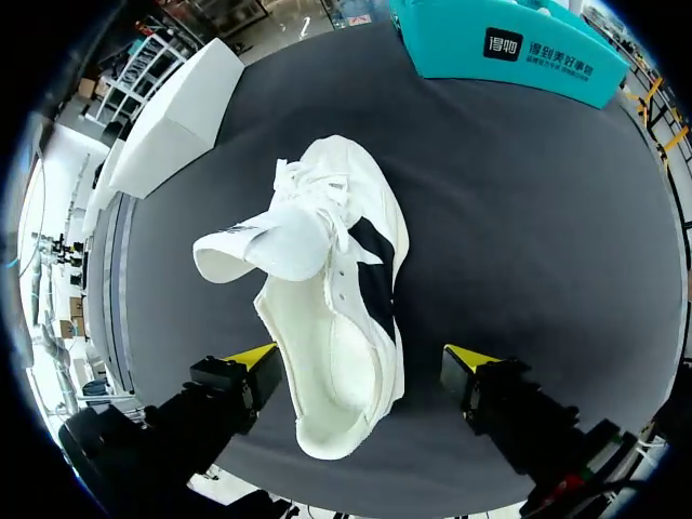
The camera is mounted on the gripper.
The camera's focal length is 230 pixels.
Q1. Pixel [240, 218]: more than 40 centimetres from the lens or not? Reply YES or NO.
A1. NO.

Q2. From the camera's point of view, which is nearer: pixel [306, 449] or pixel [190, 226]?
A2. Pixel [306, 449].

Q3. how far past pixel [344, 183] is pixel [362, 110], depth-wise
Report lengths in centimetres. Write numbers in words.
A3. Nine centimetres.

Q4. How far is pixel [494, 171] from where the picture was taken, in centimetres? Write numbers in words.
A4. Twenty-one centimetres.

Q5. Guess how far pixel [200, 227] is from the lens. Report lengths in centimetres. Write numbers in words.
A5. Thirty-one centimetres.

